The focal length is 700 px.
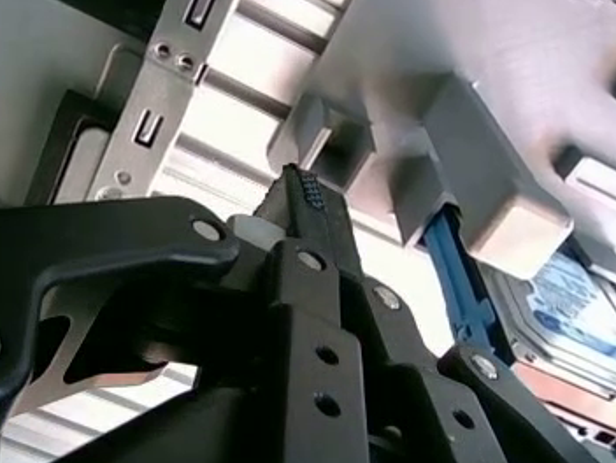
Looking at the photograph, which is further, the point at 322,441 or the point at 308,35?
the point at 308,35

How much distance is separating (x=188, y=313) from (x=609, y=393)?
0.712 ft

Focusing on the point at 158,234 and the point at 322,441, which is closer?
the point at 322,441

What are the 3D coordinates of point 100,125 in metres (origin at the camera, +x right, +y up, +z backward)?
(-0.060, 0.031, -0.197)

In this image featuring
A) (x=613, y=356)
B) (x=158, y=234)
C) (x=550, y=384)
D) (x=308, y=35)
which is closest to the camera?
(x=158, y=234)

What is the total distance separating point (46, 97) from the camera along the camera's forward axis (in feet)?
0.66

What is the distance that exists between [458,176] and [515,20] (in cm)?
10.1

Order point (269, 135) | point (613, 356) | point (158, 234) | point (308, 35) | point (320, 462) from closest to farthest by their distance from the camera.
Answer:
point (320, 462) < point (158, 234) < point (613, 356) < point (308, 35) < point (269, 135)

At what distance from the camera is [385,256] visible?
41.8 cm

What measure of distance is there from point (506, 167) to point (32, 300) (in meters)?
0.21

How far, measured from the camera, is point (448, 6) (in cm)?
34.2

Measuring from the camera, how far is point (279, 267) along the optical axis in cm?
11.4

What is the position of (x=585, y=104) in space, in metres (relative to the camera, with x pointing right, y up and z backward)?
(0.140, 0.064, -0.366)

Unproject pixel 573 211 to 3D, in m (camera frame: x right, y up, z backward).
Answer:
(0.146, 0.011, -0.396)

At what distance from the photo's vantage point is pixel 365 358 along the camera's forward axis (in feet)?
0.36

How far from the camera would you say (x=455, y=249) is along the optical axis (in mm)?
328

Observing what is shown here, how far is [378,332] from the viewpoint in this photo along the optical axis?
0.11 m

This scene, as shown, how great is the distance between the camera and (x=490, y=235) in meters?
0.24

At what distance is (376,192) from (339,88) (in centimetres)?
6.3

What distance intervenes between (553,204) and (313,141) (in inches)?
5.00

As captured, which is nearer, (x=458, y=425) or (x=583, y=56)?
(x=458, y=425)

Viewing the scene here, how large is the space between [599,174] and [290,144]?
0.16 meters

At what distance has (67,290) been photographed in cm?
8.9
